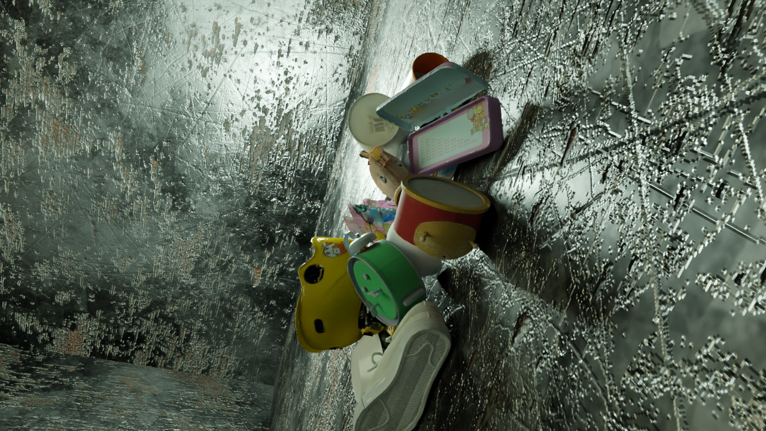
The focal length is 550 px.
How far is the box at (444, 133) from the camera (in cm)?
79.3
